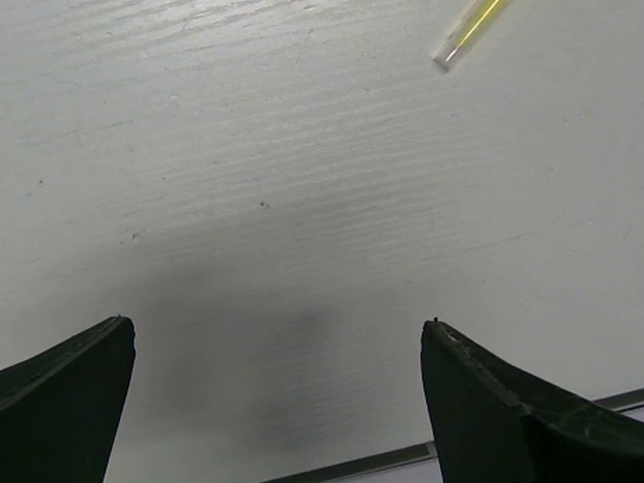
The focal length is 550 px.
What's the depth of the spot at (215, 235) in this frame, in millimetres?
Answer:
226
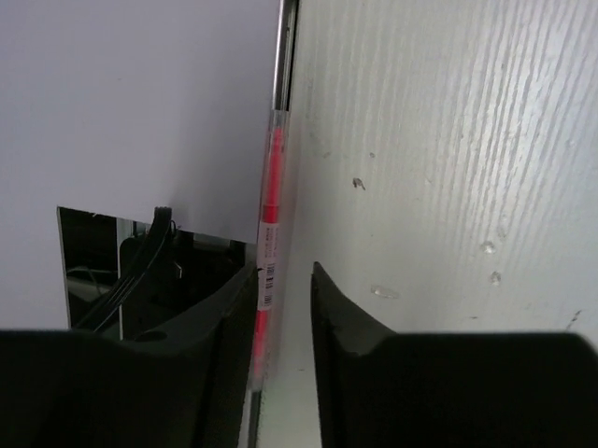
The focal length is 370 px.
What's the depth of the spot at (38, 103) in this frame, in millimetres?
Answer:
201
